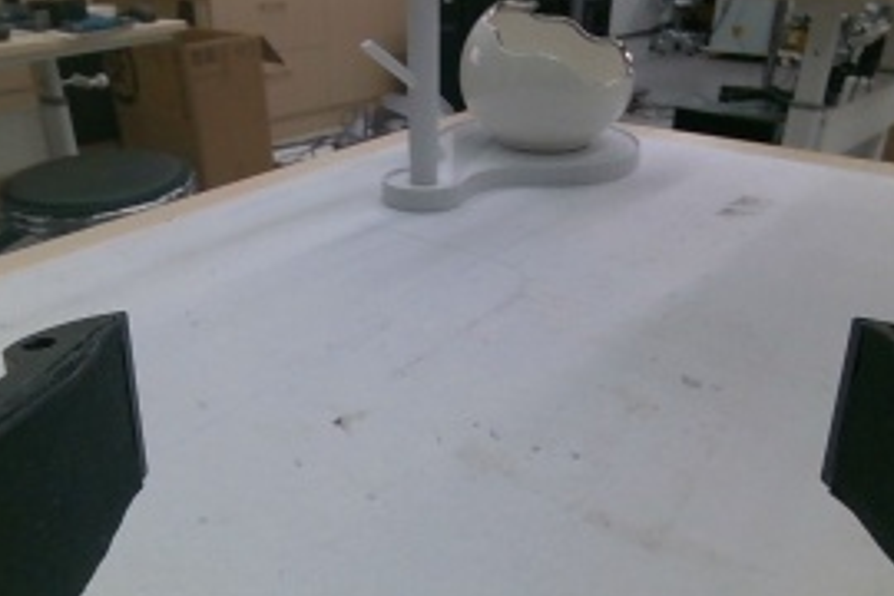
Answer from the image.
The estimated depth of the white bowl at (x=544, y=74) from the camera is 51.5 cm.
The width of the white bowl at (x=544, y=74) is 12.6 cm.
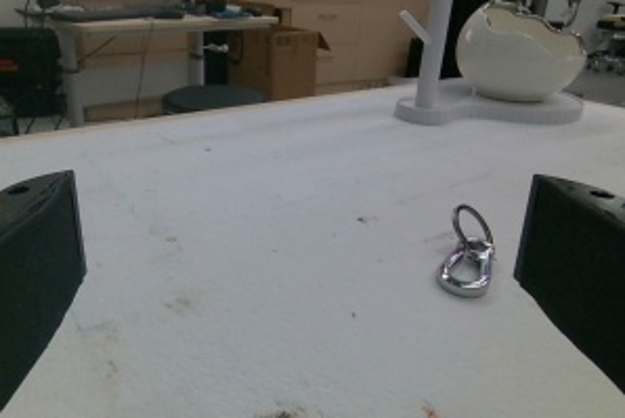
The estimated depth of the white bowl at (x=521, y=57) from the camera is 48.8 cm.
